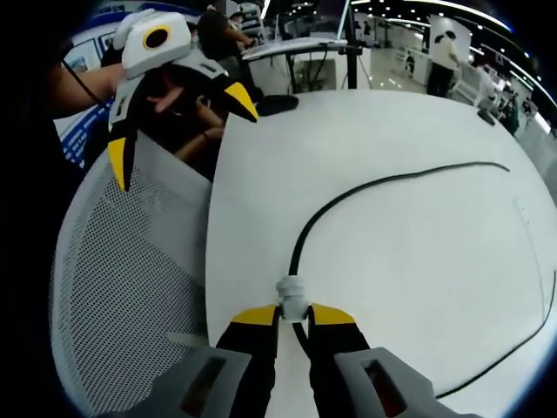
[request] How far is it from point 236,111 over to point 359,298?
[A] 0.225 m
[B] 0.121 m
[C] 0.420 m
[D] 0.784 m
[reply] A
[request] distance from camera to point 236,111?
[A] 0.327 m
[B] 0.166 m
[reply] B
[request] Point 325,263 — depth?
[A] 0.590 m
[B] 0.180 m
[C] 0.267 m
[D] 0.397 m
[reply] B
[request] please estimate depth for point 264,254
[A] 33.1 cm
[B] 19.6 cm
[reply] B
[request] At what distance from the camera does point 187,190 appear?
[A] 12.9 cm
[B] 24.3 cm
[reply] B
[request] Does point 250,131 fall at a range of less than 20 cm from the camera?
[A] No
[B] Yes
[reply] A
